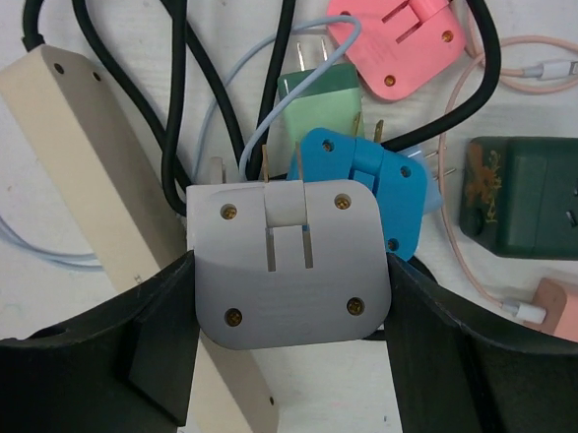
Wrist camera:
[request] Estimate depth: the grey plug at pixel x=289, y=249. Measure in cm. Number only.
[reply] 13.1
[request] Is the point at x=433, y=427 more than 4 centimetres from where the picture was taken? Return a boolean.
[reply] true
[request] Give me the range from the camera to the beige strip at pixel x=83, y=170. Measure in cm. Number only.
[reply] 18.5
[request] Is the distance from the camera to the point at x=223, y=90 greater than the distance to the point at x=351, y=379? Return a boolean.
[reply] false
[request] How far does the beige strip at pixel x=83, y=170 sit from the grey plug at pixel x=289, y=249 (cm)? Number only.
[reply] 11.7
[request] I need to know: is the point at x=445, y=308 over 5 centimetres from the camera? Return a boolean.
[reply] true
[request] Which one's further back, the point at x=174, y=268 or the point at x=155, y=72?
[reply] point at x=155, y=72
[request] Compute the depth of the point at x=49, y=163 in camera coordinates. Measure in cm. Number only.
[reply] 18.6
